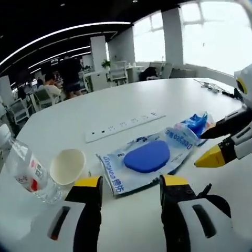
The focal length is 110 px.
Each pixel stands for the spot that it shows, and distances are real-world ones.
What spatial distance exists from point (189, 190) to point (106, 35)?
6304mm

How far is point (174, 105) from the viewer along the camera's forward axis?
462 millimetres

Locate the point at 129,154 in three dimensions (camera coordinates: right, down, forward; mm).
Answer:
(8, 63, 246)

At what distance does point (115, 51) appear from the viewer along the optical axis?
496.9cm

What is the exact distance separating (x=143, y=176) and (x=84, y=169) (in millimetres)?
112

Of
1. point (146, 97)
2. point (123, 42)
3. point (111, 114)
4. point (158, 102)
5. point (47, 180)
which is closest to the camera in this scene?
point (47, 180)

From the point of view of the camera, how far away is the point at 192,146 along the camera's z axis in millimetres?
223

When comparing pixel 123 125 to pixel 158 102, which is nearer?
pixel 123 125

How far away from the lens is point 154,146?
10.00 inches

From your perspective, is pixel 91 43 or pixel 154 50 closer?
pixel 154 50

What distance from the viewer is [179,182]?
0.279 ft

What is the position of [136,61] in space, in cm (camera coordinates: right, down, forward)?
(39.4, -253.6, 385.4)

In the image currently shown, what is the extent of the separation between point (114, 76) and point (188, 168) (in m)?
3.048

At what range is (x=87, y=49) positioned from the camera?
14.804 feet

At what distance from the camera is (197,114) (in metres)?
0.381

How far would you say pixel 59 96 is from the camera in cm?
196.4

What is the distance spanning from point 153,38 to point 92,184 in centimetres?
387.7
